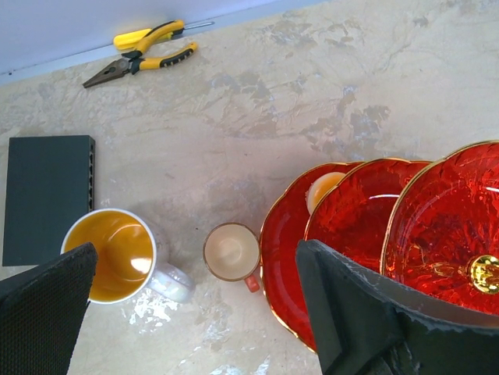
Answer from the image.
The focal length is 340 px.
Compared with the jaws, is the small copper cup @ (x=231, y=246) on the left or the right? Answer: right
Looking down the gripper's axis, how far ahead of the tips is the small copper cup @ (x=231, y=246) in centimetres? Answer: 12.6 cm
